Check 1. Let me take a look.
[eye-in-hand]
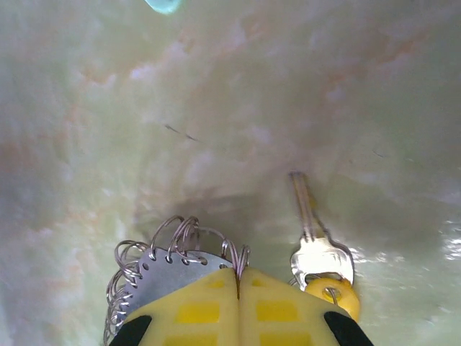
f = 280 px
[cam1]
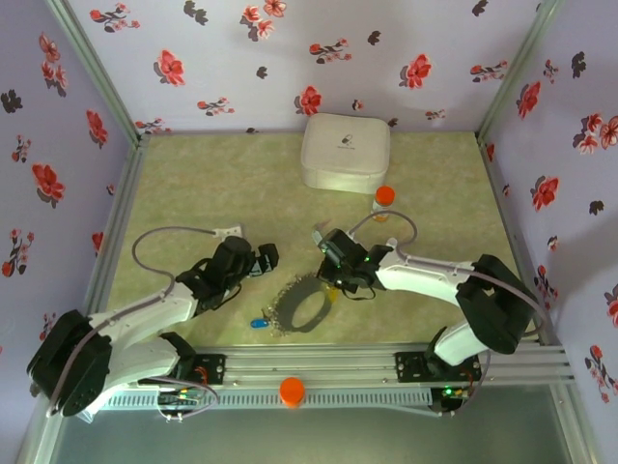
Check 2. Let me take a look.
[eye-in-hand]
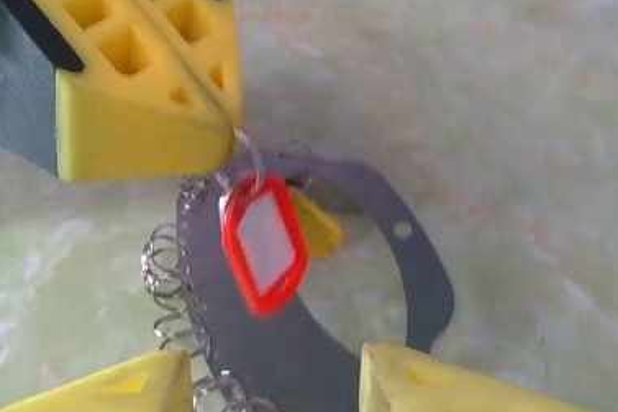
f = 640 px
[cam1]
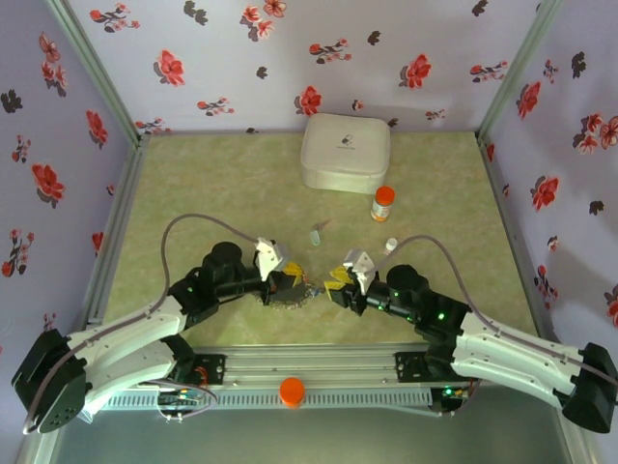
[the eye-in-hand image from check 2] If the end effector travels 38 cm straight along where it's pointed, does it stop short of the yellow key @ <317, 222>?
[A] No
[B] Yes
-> A
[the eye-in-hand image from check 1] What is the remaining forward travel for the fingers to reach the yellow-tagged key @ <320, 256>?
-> 2.2 cm
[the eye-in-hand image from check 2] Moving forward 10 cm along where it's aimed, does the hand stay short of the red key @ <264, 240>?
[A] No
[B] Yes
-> A
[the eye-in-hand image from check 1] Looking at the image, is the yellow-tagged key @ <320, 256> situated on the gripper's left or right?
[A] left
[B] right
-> B
